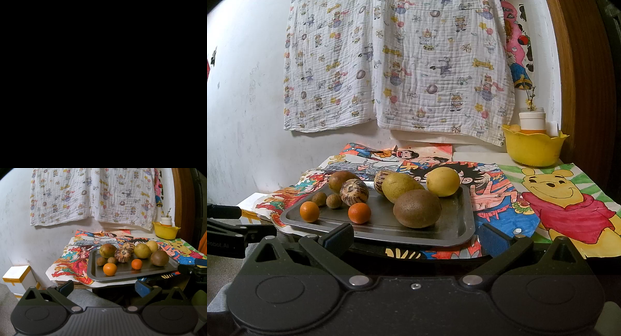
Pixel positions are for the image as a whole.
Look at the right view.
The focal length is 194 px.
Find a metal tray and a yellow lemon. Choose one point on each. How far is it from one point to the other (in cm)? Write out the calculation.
Metal tray: pixel (462, 227), depth ≈ 24.7 cm
Yellow lemon: pixel (443, 181), depth ≈ 33.1 cm
Offset in the image plane ≈ 6.1 cm
Depth offset = 33.1 − 24.7 = 8.4 cm
Total distance = √(offset in the image plane² + depth offset²) = √(6.1² + 8.4²) = 10.4 cm
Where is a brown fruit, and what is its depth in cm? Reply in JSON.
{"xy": [417, 208], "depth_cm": 24.0}
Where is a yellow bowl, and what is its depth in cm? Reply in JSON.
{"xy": [533, 149], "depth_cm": 43.3}
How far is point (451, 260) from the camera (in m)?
0.193
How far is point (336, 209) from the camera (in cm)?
32.1
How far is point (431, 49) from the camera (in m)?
0.543
